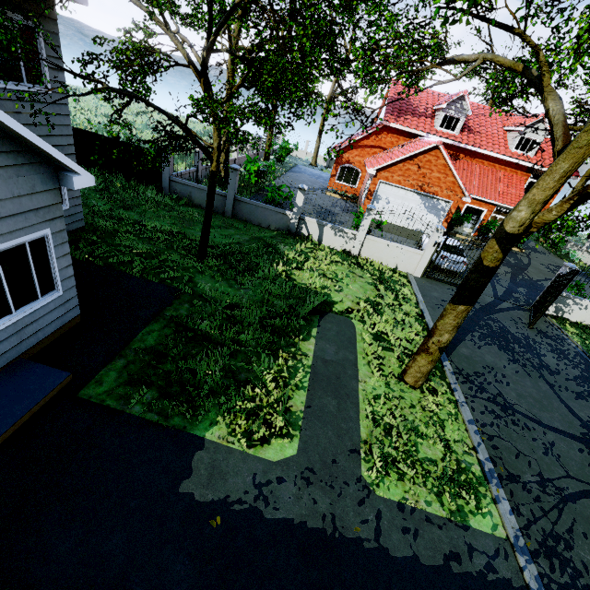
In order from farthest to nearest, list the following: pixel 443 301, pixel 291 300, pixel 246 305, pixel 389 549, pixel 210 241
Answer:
pixel 443 301, pixel 210 241, pixel 291 300, pixel 246 305, pixel 389 549

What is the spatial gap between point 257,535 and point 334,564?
1.17 m

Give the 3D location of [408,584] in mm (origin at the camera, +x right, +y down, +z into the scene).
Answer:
(1642, 4181, 4254)

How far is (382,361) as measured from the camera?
8.31 meters

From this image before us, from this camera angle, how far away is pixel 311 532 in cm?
448

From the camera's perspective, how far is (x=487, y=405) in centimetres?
804

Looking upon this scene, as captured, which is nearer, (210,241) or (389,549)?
(389,549)

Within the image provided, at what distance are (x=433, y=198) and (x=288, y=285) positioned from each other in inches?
598

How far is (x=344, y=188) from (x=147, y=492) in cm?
2597

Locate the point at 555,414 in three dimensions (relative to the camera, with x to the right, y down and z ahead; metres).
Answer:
(7.41, 3.40, 8.40)

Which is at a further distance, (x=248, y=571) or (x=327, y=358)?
(x=327, y=358)

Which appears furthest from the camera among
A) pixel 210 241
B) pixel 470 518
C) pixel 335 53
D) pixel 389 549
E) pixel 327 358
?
pixel 335 53

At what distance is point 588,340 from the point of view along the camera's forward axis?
13188 millimetres

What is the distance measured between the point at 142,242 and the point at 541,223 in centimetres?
1100

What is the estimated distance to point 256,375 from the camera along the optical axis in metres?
6.70

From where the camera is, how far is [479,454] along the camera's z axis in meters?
6.55

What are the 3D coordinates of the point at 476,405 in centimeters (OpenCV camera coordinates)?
(488, 297, 795)

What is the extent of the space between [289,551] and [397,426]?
135 inches

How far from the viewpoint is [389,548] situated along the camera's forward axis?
4570mm

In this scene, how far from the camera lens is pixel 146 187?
47.4ft

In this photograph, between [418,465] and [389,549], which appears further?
[418,465]

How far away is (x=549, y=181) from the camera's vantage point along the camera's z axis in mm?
5242

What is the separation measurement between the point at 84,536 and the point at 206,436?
1928mm
